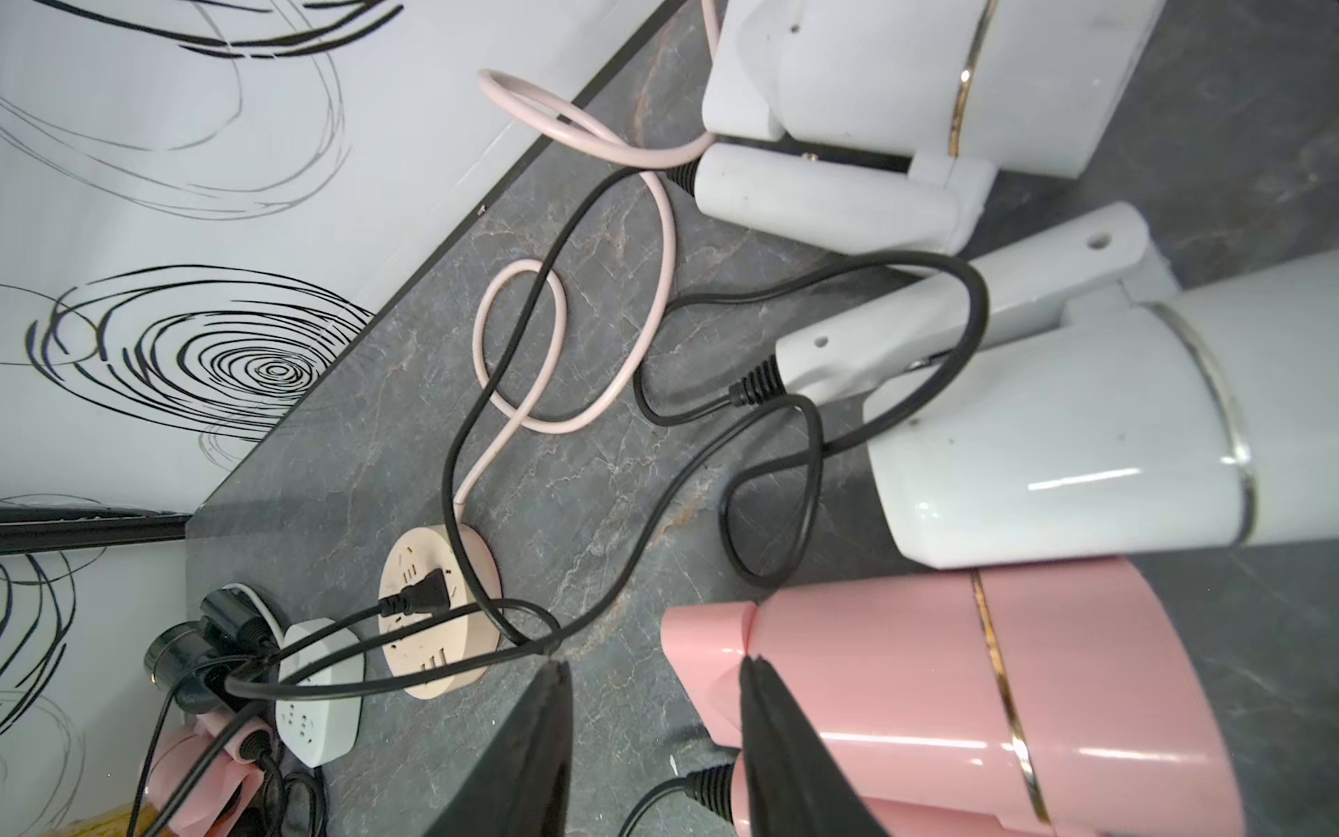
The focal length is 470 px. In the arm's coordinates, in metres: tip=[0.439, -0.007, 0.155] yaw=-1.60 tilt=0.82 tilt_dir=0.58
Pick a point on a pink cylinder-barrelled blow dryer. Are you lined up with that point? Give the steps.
Pink cylinder-barrelled blow dryer: at (1001, 702)
Spot straight below the gripper: (790, 604)
Error right in the picture: about 0.061 m
Error up in the picture: about -0.015 m
Picture right, in the arm's axes = (cos(yaw), sin(yaw)) = (cos(-1.60), sin(-1.60)) = (-0.029, -1.000)
Picture up, in the arm's axes = (-sin(yaw), cos(yaw)) = (1.000, -0.029)
Move = error right * picture right + error up * picture up = 0.061 * (-0.029, -1.000) + (-0.015) * (1.000, -0.029) = (-0.017, -0.061) m
New position = tip + move = (0.439, -0.007) + (-0.017, -0.061) = (0.422, -0.068) m
Distance to move = sqrt((-0.017)^2 + (-0.061)^2) = 0.063 m
Lined up (within 0.02 m)? 0.063 >= 0.02, so no
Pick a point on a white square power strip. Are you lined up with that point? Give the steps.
White square power strip: at (318, 725)
Spot straight below the gripper: (790, 604)
Error right in the picture: about -0.408 m
Error up in the picture: about -0.137 m
Picture right, in the arm's axes = (cos(yaw), sin(yaw)) = (cos(-1.60), sin(-1.60)) = (-0.029, -1.000)
Picture up, in the arm's axes = (-sin(yaw), cos(yaw)) = (1.000, -0.029)
Move = error right * picture right + error up * picture up = -0.408 * (-0.029, -1.000) + (-0.137) * (1.000, -0.029) = (-0.125, 0.412) m
New position = tip + move = (0.439, -0.007) + (-0.125, 0.412) = (0.314, 0.405) m
Distance to move = sqrt((-0.125)^2 + 0.412^2) = 0.431 m
Lined up (within 0.02 m)? 0.431 >= 0.02, so no
